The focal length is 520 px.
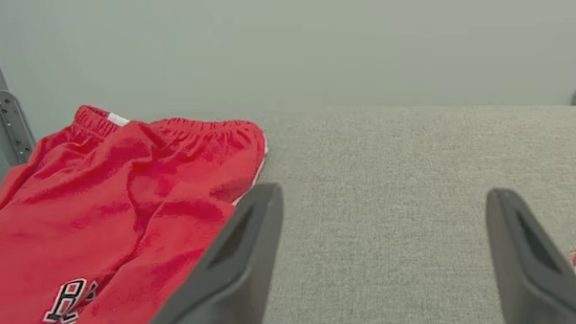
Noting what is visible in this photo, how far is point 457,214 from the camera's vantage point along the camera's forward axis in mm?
304

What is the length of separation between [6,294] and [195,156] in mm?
157

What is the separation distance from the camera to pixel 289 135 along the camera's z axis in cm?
42.6

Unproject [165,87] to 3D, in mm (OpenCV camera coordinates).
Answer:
(-202, -126, 905)

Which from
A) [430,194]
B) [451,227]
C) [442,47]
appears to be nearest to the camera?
[451,227]

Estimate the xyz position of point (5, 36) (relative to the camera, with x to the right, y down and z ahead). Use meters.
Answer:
(-0.456, -0.206, 0.908)

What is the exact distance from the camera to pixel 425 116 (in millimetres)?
444

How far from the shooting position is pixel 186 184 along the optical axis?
0.329 metres

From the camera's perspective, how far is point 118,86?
0.919 meters

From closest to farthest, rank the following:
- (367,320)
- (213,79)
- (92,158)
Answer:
(367,320), (92,158), (213,79)

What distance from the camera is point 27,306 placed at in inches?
9.26

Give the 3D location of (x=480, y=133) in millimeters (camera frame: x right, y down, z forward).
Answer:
(155, -24, 397)

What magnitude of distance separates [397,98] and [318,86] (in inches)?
5.20

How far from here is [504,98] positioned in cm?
80.5

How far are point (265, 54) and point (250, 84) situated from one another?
2.41 inches

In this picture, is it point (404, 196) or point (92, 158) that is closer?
point (404, 196)

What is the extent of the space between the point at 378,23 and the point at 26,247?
62.2cm

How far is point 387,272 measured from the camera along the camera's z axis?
270mm

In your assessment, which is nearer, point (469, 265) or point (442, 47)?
point (469, 265)

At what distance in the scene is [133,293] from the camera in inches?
9.94

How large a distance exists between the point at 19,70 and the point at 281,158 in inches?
28.34

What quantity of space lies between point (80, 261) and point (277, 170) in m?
0.145

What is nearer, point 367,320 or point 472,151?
point 367,320
